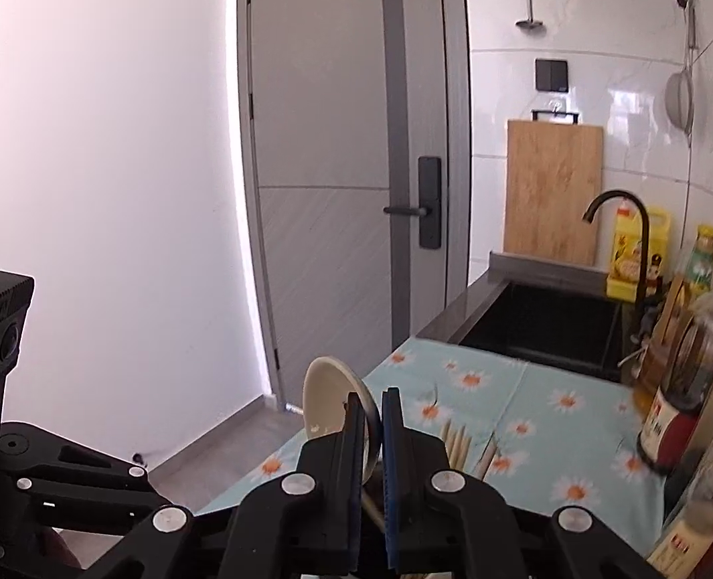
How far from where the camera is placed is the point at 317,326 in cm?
164.7

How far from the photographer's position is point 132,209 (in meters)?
1.277

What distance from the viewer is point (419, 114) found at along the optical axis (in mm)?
1129

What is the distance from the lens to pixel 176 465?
60.33 inches

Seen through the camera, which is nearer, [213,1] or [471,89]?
[471,89]

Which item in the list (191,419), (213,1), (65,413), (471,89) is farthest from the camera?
(191,419)

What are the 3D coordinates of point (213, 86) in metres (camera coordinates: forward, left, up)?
(1.420, 0.571, 0.806)

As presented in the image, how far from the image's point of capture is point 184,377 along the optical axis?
5.183 ft

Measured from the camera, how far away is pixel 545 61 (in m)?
0.854

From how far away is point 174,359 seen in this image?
60.10 inches

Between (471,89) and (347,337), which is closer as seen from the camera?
(471,89)

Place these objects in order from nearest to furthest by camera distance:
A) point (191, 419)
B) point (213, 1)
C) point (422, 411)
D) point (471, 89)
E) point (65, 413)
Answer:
point (422, 411) → point (471, 89) → point (65, 413) → point (213, 1) → point (191, 419)

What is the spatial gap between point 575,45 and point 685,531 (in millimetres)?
1046

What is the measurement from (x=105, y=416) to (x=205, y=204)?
913 millimetres

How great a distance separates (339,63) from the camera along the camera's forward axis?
47.75 inches

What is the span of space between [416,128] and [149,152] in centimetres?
92.4

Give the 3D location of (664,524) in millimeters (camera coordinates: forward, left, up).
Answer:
(284, -320, -243)

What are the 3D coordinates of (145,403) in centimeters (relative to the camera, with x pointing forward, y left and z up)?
(143.2, 83.9, -44.3)

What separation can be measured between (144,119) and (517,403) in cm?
142.5

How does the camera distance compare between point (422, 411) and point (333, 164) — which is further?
point (333, 164)

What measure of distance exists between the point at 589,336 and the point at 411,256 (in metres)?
0.606

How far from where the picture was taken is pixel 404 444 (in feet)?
0.305

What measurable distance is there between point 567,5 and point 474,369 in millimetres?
931
